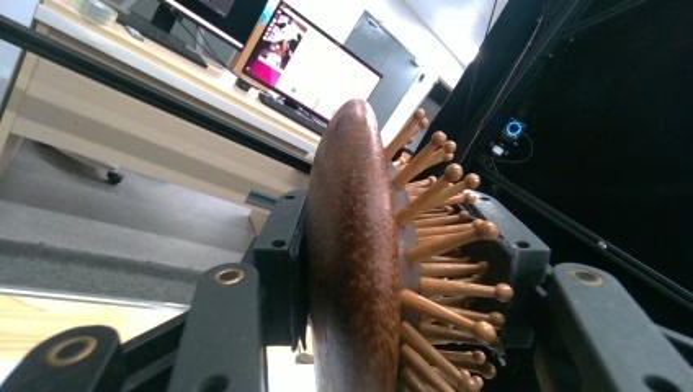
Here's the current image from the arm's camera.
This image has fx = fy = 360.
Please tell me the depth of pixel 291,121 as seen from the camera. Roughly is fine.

1.6 m

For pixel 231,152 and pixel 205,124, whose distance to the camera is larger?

pixel 231,152

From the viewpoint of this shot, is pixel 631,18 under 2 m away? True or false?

true

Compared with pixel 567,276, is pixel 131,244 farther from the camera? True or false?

true

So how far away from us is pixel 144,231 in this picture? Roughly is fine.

1.6 m

